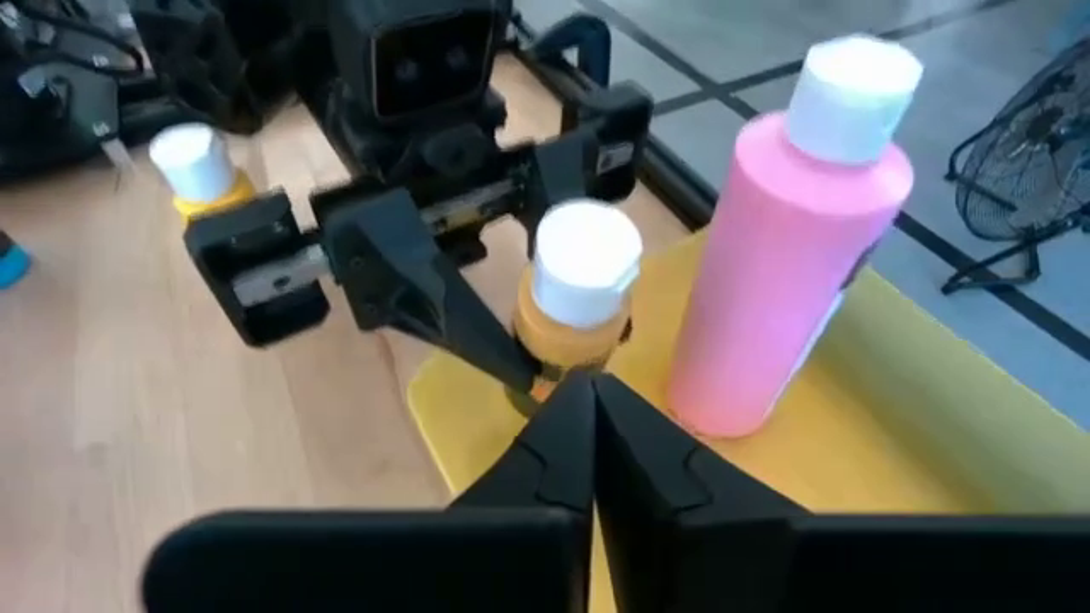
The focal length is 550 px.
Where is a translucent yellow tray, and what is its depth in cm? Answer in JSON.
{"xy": [954, 424], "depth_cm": 20.9}
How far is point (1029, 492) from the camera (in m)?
0.197
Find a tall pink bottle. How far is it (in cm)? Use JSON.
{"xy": [792, 256], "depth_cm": 14.4}
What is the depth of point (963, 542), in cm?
3.4
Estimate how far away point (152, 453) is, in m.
0.247
